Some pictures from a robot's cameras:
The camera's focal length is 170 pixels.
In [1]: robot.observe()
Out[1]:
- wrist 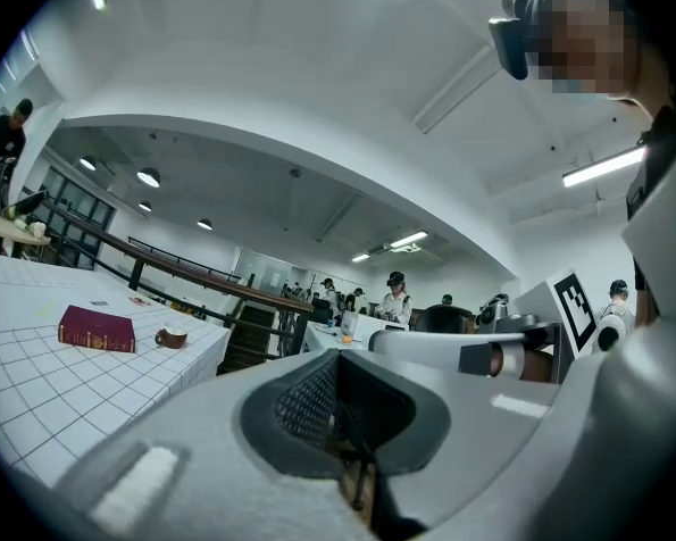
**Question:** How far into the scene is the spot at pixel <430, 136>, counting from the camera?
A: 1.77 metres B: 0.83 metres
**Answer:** A: 1.77 metres

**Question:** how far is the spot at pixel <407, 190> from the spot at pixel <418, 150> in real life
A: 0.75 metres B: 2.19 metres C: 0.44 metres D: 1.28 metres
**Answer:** A: 0.75 metres

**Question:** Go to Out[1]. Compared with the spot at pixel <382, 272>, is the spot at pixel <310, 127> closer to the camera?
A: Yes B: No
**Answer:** A: Yes

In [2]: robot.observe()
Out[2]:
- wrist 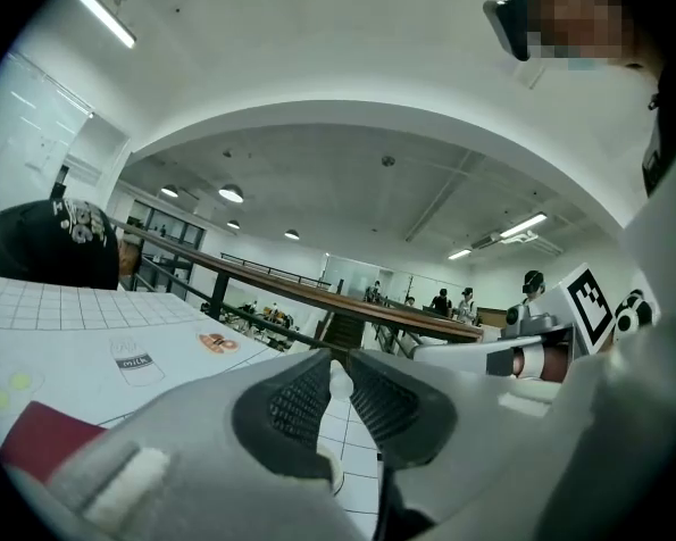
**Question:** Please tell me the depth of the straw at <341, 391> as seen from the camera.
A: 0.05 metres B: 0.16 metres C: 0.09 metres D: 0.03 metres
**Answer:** C: 0.09 metres

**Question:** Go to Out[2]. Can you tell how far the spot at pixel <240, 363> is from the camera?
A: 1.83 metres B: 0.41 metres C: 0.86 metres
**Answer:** B: 0.41 metres

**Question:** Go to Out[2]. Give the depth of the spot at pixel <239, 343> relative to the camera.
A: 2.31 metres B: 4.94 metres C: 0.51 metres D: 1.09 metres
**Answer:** C: 0.51 metres

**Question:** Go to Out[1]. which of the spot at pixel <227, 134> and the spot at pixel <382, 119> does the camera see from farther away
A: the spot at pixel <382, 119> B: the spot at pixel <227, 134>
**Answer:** A: the spot at pixel <382, 119>

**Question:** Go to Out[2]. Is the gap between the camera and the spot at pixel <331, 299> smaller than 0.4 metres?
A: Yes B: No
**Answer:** B: No

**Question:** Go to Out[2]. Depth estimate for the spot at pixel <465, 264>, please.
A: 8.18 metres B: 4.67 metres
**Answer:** B: 4.67 metres

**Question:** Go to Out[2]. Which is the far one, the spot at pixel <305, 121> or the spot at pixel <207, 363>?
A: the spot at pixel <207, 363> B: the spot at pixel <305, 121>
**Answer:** B: the spot at pixel <305, 121>

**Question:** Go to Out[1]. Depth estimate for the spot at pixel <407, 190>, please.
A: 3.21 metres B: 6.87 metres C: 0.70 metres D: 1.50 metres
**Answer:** D: 1.50 metres

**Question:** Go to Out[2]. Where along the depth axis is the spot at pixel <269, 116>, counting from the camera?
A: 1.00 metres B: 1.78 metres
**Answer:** A: 1.00 metres

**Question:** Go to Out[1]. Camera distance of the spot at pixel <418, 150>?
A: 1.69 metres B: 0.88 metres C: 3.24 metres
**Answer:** A: 1.69 metres

